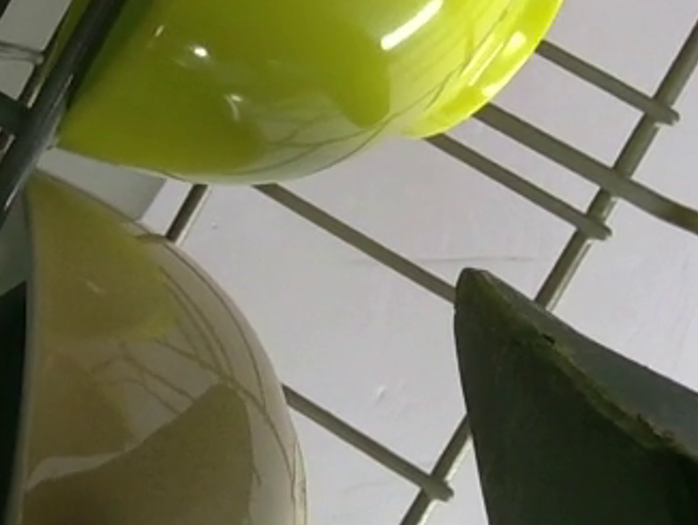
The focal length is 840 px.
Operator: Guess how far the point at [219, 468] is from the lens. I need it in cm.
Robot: 11.2 cm.
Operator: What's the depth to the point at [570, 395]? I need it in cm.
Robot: 9.7 cm.
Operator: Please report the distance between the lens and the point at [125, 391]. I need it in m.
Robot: 0.104 m.
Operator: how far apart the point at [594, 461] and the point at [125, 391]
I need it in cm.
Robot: 5.4 cm.
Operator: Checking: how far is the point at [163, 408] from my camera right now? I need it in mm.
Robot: 107 mm.
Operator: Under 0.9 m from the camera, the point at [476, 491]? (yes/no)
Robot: Yes.
